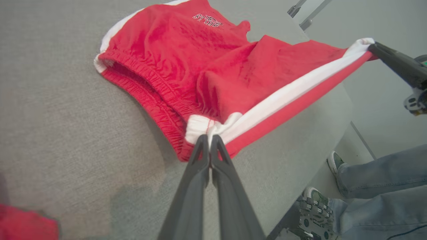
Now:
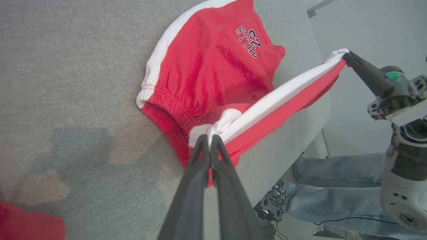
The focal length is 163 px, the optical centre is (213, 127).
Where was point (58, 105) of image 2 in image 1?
[59, 124]
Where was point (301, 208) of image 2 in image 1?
[356, 227]
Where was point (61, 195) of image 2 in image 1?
[57, 200]
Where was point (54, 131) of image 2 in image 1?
[54, 144]
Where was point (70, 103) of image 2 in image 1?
[68, 122]
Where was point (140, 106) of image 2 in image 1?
moved
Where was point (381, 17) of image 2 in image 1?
[379, 3]
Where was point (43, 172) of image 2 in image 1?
[44, 179]
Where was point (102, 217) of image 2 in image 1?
[94, 223]
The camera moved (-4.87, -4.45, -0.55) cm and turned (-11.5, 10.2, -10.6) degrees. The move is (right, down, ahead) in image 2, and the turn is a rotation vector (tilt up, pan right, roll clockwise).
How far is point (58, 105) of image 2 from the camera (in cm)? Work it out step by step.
Match in image 1: (59, 124)
Lens distortion: too large to triangulate
Estimated depth ≈ 12.8 cm
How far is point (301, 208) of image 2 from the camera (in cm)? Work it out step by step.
Match in image 1: (356, 227)
Lens distortion: too large to triangulate
Estimated depth ≈ 67.9 cm
